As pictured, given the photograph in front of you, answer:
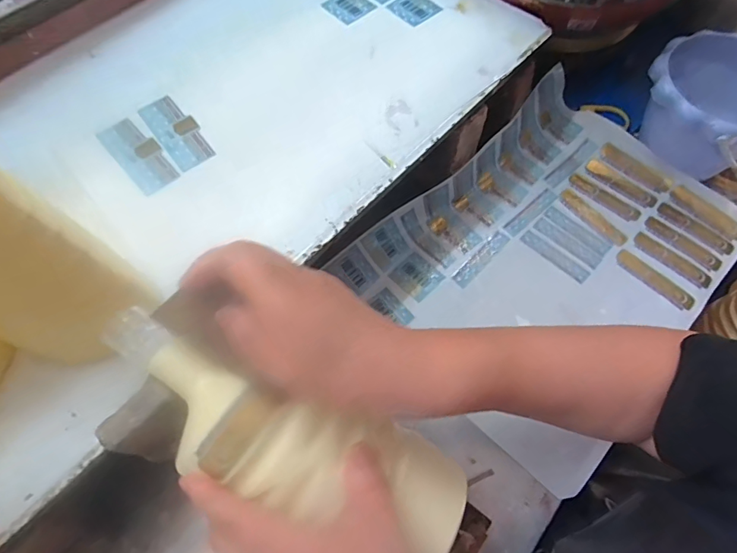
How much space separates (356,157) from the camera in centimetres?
41.2

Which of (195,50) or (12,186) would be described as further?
(195,50)

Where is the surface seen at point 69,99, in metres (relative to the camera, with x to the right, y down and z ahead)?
(-0.279, -0.168, 0.477)

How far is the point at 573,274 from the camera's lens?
47.9cm

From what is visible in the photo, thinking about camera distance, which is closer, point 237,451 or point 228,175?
point 237,451

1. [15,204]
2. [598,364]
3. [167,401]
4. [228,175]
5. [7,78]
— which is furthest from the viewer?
[7,78]

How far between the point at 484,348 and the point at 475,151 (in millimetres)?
284

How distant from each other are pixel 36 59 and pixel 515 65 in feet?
1.559

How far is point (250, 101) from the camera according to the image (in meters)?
0.455

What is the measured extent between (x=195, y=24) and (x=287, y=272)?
0.395 m

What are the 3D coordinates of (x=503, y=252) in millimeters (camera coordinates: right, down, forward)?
(154, -28, 498)

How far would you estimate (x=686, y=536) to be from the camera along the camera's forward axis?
21.9 cm

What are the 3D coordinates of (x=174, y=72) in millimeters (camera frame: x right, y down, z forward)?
(-188, -203, 487)

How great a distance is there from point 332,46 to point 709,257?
470 millimetres

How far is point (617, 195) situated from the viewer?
0.529m

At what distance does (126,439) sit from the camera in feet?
0.987

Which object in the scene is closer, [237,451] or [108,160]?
[237,451]

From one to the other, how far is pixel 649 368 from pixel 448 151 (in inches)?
10.95

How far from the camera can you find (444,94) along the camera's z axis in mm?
432

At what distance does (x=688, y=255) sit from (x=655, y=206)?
0.239 feet

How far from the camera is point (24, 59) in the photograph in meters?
0.501

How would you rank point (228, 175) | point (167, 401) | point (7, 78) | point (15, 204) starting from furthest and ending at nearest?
point (7, 78) → point (228, 175) → point (167, 401) → point (15, 204)

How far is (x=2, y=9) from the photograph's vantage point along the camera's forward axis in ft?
1.703
